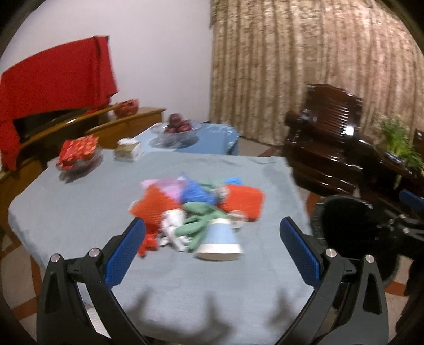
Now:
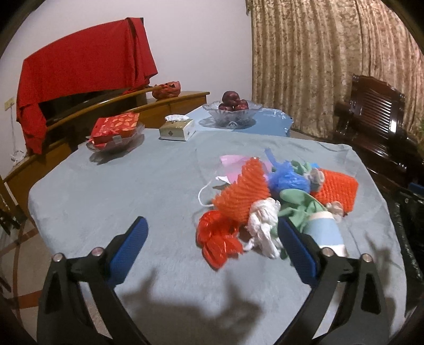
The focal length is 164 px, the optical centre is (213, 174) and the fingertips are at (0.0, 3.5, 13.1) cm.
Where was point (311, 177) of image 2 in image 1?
[218, 191]
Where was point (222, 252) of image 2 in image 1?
[142, 245]
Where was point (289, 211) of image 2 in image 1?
[193, 218]
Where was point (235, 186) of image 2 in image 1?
[145, 201]
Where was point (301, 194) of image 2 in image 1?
[202, 205]
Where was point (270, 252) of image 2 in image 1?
[176, 246]
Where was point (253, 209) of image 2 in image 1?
[162, 217]
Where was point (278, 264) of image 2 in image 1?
[184, 255]
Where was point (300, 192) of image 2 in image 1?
[201, 204]
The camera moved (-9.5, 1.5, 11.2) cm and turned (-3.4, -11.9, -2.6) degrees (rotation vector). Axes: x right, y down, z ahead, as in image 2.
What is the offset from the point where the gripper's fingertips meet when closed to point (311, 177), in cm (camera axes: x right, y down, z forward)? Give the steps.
Same point in image 1: (218, 191)
Lens distortion: too large to triangulate
Depth ≈ 25.8 cm
Right of the camera ≈ 17.8 cm
Down from the camera ≈ 0.5 cm
Offset = (right, down, depth) − fingertips = (17.8, 0.5, 25.8) − (0.0, 3.5, 13.1) = (17.8, -3.0, 12.7) cm
Is that point where the fingertips would close? no
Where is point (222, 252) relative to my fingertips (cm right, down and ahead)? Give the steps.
Same point in image 1: (142, 245)
Lens distortion: too large to triangulate
Depth ≈ 19.0 cm
Right of the camera ≈ 1.2 cm
Down from the camera ≈ 9.8 cm
Offset = (right, down, depth) − fingertips = (1.2, 9.8, 19.0) − (0.0, 3.5, 13.1) = (1.2, 6.3, 5.9) cm
Is that point where the fingertips would close? no
